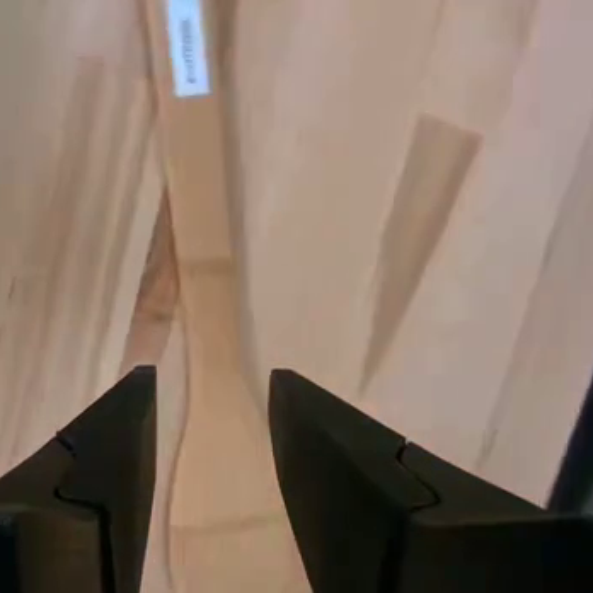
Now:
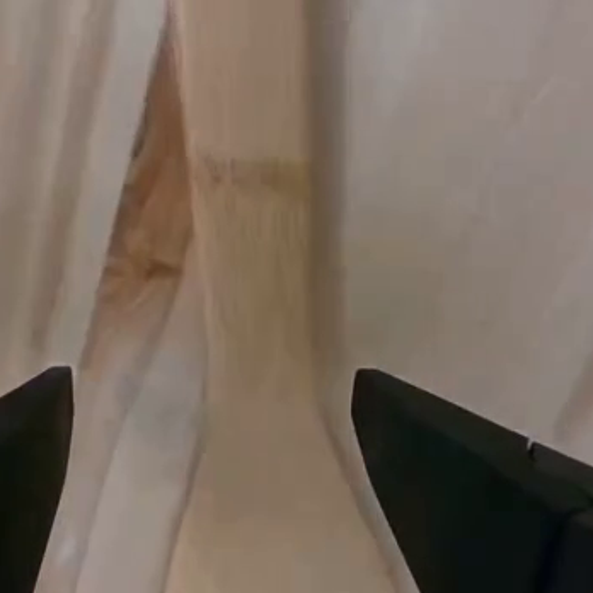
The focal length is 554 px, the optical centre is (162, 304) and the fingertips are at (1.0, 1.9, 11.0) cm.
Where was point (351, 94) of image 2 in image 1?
[251, 229]
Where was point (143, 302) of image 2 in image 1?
[153, 335]
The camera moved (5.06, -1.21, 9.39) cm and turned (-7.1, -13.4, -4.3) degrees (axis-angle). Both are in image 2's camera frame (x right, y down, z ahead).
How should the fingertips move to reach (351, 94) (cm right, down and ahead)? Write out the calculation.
Same point in image 1: (251, 229)
Lens distortion: small
Without the rotation = (251, 229) rotated by (7.1, 13.4, 4.3) degrees = (405, 162)
Disparity in y = 162 − 94 = 68 px
Pixels from centre = 162 − 304 = -142 px
Depth = (focal length × move down − pixels from centre × move ahead) / disparity = (554 × (-1.21) − (-142) × 9.39) / 68 = (-670.34 − (-1333.38)) / 68 = 663.04 / 68 = 9.8 cm
Right of the camera = (x − centre x) × depth / focal length = (351 − 162) × 9.8 / 554 = 3.3 cm
Down from the camera = (y − centre y) × depth / focal length = (94 − 304) × 9.8 / 554 = -3.7 cm
From the fingertips = (right, down, depth) − fingertips = (3.3, -3.7, 9.8) − (1.0, 1.9, 11.0) = (2.3, -5.6, -1.2) cm
Would the fingertips close on that exact spot? no
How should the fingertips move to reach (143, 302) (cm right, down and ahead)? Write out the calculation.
Same point in image 1: (153, 335)
Lens distortion: small
Without the rotation = (153, 335) rotated by (7.1, 13.4, 4.3) degrees = (285, 270)
Disparity in x = 285 − 143 = 142 px
Pixels from centre = 285 − 162 = 123 px
Depth = (focal length × move right − pixels from centre × move ahead) / disparity = (554 × 5.06 − 123 × 9.39) / 142 = (2803.24 − 1154.97) / 142 = 1648.27 / 142 = 11.6 cm
Right of the camera = (x − centre x) × depth / focal length = (143 − 162) × 11.6 / 554 = -0.4 cm
Down from the camera = (y − centre y) × depth / focal length = (302 − 304) × 11.6 / 554 = 0.0 cm
From the fingertips = (right, down, depth) − fingertips = (-0.4, 0.0, 11.6) − (1.0, 1.9, 11.0) = (-1.4, -1.9, 0.6) cm
Would the fingertips close on that exact spot? maybe
